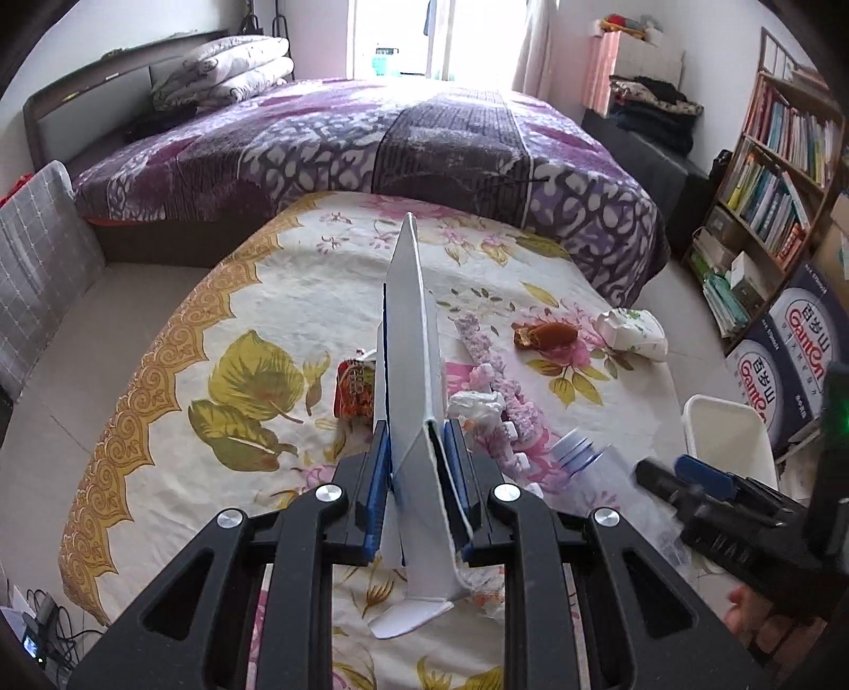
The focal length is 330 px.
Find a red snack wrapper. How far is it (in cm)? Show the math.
Position in the image: (355, 390)
Edges: (353, 420), (355, 357)
Size in the image = sqrt((355 - 353)**2 + (420 - 357)**2) = 63 px
Real size ~ 4.8 cm
Distance = focal length * real size / size in the image = 330 * 4.8 / 63 = 25.1 cm
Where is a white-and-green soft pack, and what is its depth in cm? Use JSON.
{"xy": [634, 331], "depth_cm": 30.5}
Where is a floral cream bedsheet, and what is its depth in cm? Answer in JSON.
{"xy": [297, 297], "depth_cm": 34.4}
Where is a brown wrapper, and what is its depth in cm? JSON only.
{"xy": [546, 335], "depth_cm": 31.9}
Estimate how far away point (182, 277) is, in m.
0.736
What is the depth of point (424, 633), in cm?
16.3
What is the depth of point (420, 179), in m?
0.487
